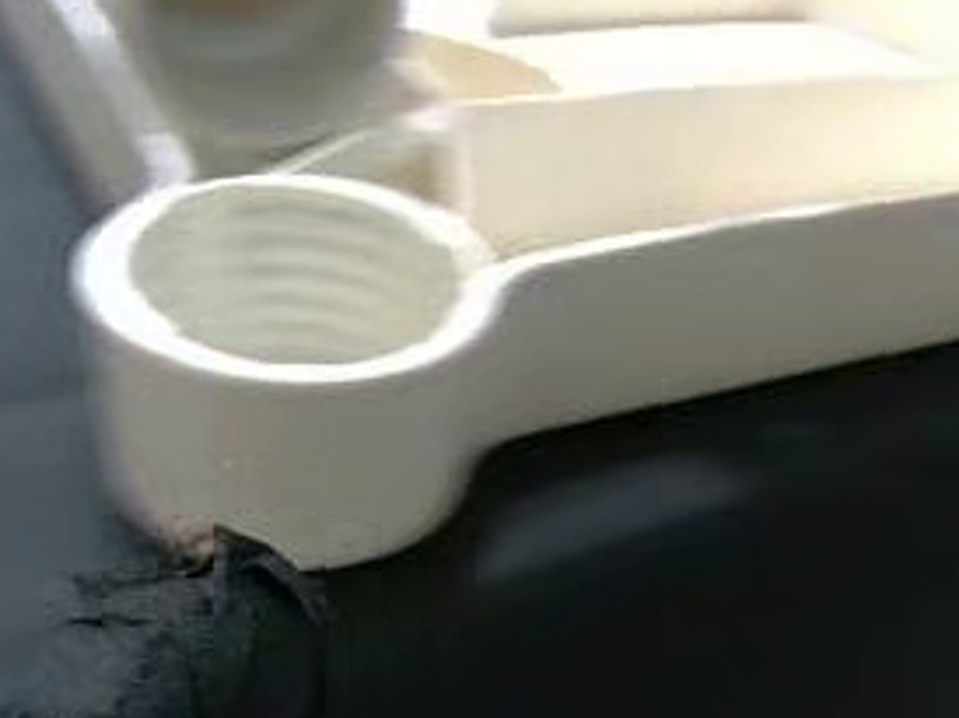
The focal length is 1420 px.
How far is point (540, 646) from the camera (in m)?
0.23
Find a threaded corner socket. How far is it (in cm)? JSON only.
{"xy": [285, 288], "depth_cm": 22.8}
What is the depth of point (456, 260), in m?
0.22
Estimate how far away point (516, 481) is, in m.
0.24
